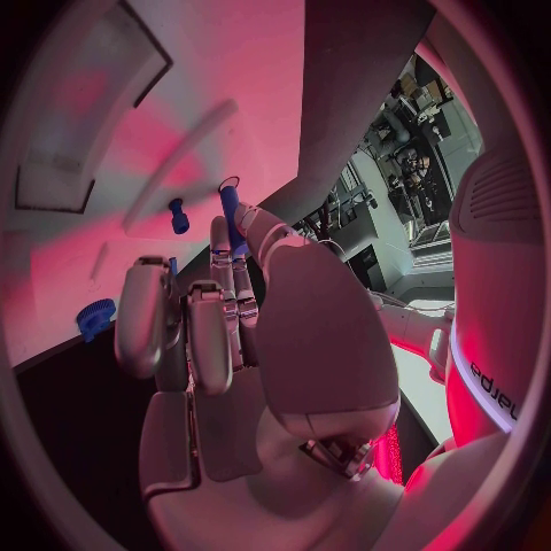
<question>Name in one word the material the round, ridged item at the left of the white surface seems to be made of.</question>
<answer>Plastic</answer>
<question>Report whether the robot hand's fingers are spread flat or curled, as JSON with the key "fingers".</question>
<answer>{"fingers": "curled"}</answer>
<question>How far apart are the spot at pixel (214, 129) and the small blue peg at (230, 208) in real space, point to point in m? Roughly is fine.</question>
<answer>0.06 m</answer>
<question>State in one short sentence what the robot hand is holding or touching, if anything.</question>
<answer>The hand is holding a blue cylindrical piece at its fingertips.</answer>
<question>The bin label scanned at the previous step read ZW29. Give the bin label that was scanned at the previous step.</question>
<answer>ZW29</answer>
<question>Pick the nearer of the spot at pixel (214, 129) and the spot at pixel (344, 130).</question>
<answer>the spot at pixel (214, 129)</answer>
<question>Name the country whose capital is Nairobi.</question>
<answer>Kenya</answer>
